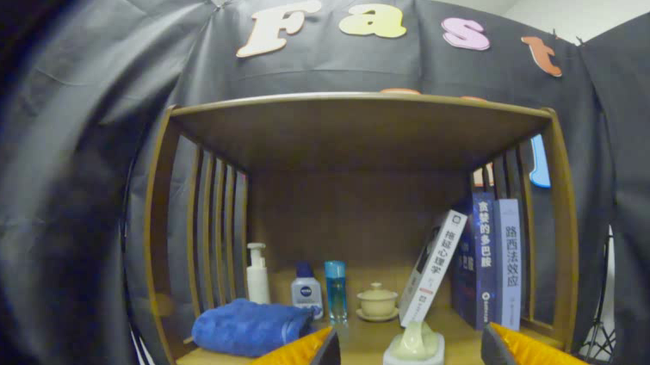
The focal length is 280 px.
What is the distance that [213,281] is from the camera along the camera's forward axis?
0.443 meters

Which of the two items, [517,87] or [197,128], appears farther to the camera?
[517,87]

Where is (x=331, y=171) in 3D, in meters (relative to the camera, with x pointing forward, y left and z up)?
(0.659, -0.013, 0.029)

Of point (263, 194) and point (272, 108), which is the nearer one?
point (272, 108)

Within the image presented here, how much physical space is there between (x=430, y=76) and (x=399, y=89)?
0.132m

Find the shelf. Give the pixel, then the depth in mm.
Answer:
(361, 127), 426 mm

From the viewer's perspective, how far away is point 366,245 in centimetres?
61.4

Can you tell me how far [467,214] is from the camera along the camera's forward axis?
44.1 centimetres

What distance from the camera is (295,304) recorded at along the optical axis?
52.2cm

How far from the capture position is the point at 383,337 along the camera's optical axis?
393 millimetres

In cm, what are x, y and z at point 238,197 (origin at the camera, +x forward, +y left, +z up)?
(64.4, 20.6, -3.3)

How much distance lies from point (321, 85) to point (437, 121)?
507 millimetres

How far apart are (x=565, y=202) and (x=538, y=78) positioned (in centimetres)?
91.8

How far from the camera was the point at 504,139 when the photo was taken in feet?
1.346

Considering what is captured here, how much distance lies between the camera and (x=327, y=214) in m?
0.642

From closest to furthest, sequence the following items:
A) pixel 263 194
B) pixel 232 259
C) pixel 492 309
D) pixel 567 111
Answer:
pixel 492 309
pixel 232 259
pixel 263 194
pixel 567 111

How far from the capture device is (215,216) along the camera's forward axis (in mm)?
512

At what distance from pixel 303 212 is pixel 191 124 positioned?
35.1cm
